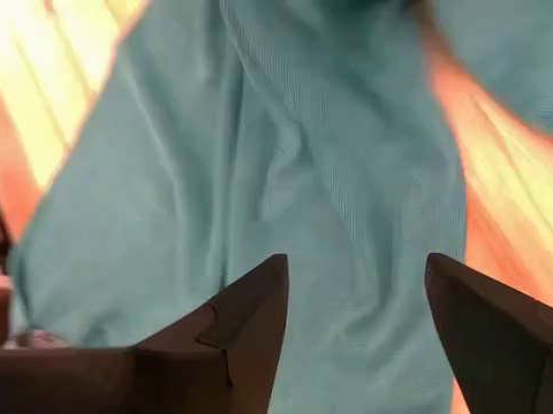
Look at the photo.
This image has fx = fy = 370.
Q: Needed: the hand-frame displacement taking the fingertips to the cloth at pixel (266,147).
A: left: 51 mm, up: 6 mm and forward: 153 mm
